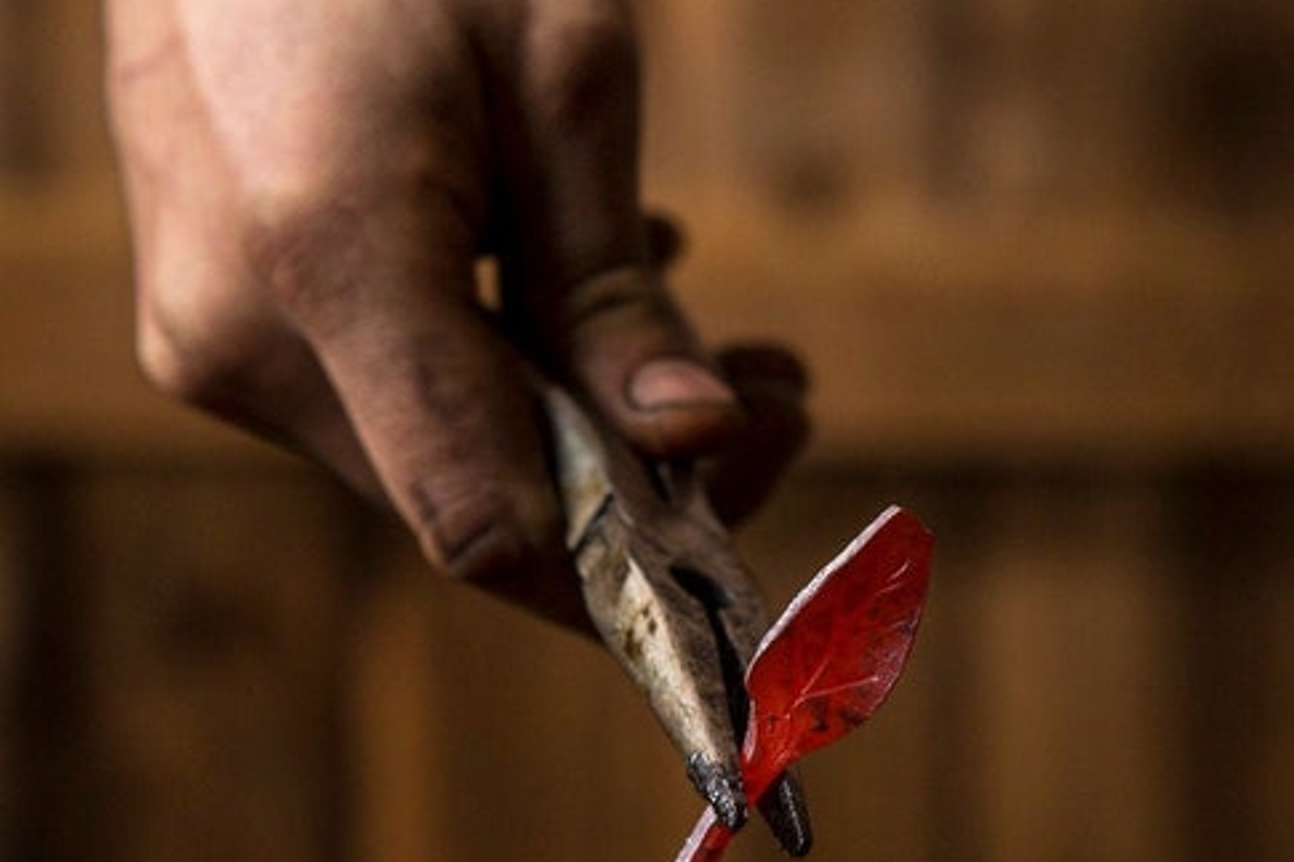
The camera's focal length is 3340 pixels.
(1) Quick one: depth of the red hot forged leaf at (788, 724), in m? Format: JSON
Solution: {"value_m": 0.505}
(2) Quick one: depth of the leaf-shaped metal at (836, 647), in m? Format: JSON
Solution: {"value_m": 0.501}
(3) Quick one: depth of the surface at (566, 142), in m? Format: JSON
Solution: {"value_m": 0.625}
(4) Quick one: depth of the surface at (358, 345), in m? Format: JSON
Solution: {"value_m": 0.596}
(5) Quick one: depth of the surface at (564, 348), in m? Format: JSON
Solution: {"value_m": 0.626}
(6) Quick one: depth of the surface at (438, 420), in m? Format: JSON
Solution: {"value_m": 0.586}
